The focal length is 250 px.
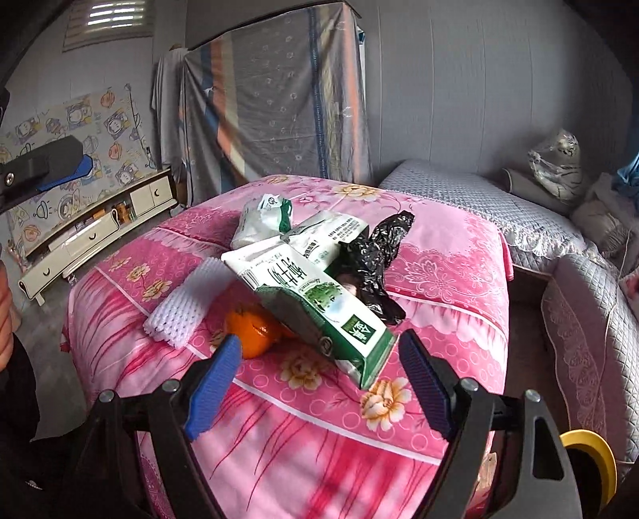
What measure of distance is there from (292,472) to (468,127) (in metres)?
2.021

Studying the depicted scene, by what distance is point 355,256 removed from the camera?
0.864 feet

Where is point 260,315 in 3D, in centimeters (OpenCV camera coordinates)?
(-5.6, 4.2, 22.8)

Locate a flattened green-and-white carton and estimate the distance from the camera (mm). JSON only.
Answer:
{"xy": [320, 311], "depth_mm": 204}

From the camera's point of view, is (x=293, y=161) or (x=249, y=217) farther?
(x=293, y=161)

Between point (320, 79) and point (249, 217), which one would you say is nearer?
point (249, 217)

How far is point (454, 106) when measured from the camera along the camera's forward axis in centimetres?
127.7

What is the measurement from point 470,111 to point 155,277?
6.585 feet

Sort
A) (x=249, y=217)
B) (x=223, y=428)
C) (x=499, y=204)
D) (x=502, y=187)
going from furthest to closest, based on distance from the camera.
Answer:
(x=502, y=187), (x=499, y=204), (x=249, y=217), (x=223, y=428)

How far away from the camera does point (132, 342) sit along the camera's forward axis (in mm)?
223

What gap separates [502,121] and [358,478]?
207.1 centimetres

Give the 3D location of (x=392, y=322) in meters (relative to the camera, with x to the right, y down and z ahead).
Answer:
(0.076, 0.053, 0.244)

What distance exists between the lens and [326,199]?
0.557 metres

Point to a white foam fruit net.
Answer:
[188, 303]

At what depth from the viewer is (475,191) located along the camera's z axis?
112.0cm

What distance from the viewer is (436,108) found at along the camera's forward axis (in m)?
1.348

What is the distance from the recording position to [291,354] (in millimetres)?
231

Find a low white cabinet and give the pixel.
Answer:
(100, 231)

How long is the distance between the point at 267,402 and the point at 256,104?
5.883 ft

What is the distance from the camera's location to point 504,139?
48.16 inches

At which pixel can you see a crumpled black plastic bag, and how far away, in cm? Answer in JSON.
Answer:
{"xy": [376, 259], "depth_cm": 27.7}

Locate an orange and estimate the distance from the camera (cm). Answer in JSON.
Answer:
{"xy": [252, 331], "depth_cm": 21.8}
